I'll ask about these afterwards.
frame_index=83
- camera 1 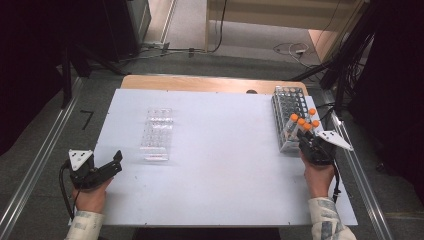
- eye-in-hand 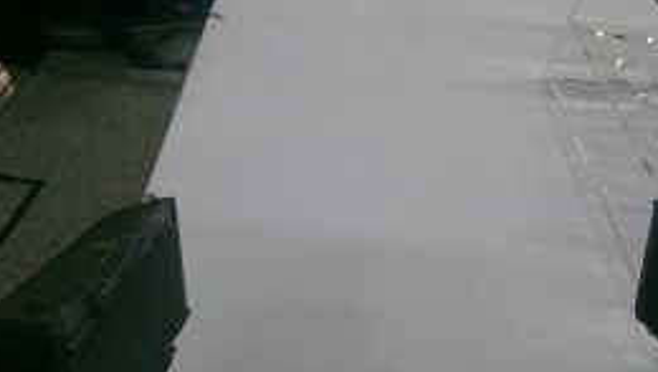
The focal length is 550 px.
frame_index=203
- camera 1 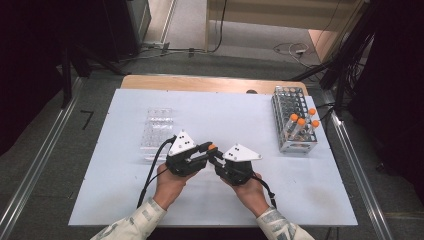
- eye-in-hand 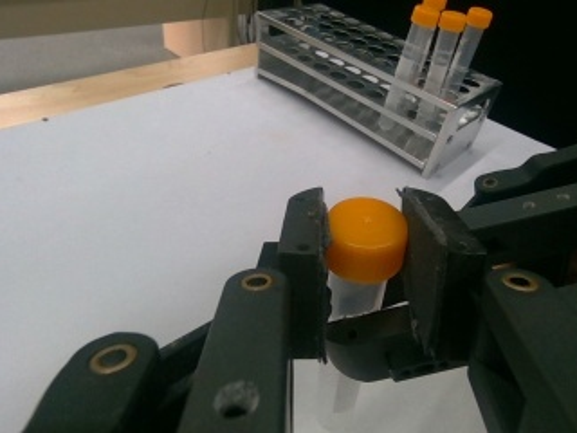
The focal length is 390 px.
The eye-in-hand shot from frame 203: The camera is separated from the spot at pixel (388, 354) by 0.105 m.
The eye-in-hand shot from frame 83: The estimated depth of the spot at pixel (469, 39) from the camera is 0.285 m.
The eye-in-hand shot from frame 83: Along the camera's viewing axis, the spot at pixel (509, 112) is 0.243 m out.
